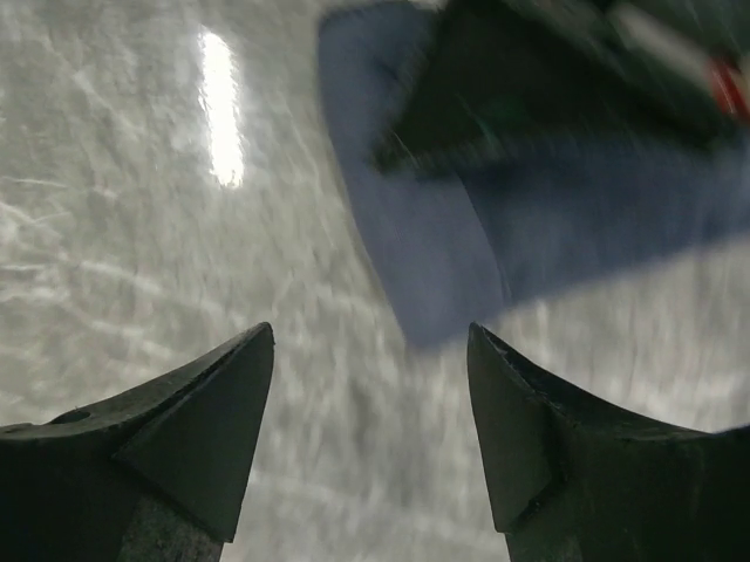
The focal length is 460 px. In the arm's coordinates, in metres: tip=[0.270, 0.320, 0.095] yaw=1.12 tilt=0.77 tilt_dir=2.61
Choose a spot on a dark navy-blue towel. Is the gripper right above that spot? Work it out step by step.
Dark navy-blue towel: pixel (470, 245)
Spot straight below the gripper: (362, 296)
Gap right in the picture ≈ 0.049 m
Gap up in the picture ≈ 0.027 m
Picture right, in the arm's axes = (cos(yaw), sin(yaw)) = (cos(1.12), sin(1.12)) = (0.436, 0.900)
Picture up, in the arm's axes = (-sin(yaw), cos(yaw)) = (-0.900, 0.436)
Move = gap right × picture right + gap up × picture up = 0.049 × (0.436, 0.900) + 0.027 × (-0.900, 0.436) = (-0.003, 0.056) m
New position = tip + move = (0.270, 0.320) + (-0.003, 0.056) = (0.267, 0.376) m
Length of the move = √((-0.003)² + 0.056²) = 0.056 m
Lined up (within 0.02 m)? 0.056 ≥ 0.02, so no
